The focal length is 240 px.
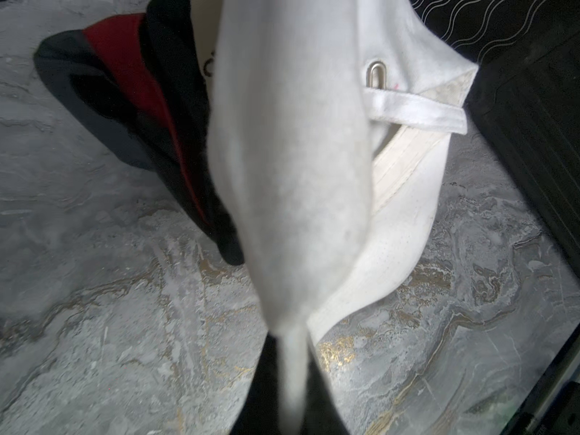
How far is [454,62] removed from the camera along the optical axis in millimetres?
140

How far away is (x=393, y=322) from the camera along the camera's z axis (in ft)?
0.957

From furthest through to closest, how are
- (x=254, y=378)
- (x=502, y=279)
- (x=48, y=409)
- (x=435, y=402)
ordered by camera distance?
(x=502, y=279) → (x=435, y=402) → (x=48, y=409) → (x=254, y=378)

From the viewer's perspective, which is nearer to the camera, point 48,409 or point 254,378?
point 254,378

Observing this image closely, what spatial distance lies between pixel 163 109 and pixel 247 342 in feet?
0.708

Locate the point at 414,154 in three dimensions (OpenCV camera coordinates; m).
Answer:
(0.080, -0.039, 0.155)

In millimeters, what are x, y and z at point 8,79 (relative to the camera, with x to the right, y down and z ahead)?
(-299, -137, 252)

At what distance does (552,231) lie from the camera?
0.356 meters

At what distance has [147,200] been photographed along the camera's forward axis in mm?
259

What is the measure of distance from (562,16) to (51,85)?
0.497 m

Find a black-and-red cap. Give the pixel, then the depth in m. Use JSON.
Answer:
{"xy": [128, 94], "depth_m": 0.192}

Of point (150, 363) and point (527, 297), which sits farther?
point (527, 297)

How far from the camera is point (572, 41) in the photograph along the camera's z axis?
0.251 m

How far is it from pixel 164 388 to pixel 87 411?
6.2cm

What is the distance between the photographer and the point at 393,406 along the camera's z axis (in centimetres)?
27.5

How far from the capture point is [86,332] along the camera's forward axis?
230 millimetres

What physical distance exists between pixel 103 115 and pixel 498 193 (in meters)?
0.486

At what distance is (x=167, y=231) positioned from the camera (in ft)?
0.847
